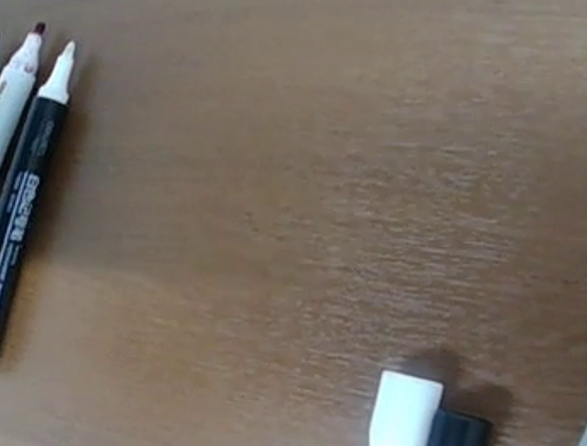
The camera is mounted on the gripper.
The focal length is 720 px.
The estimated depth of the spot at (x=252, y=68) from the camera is 24.5 cm.
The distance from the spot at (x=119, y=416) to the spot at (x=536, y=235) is 14.7 cm.
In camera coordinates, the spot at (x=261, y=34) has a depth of 24.7 cm.
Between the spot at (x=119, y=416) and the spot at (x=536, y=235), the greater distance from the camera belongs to the spot at (x=119, y=416).
